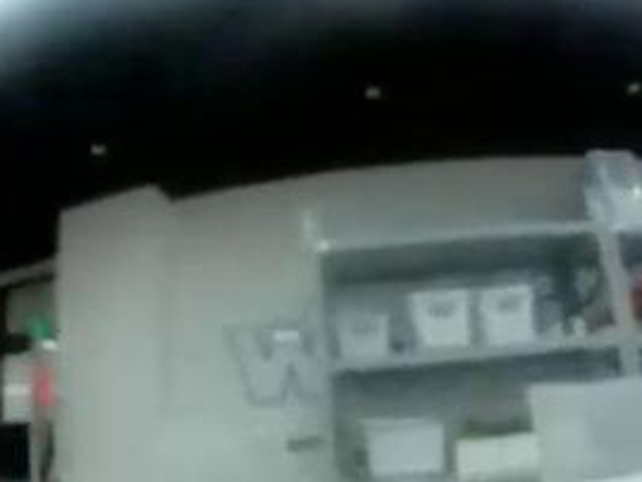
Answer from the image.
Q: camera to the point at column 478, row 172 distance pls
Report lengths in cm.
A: ~377.7 centimetres.
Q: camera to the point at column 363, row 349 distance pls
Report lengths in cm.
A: ~288.6 centimetres.
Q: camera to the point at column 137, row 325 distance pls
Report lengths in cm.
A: ~344.6 centimetres.
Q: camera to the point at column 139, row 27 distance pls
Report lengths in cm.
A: ~274.3 centimetres.
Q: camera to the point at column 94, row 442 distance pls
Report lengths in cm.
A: ~308.4 centimetres.
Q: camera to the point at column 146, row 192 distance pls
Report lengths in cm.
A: ~393.2 centimetres.
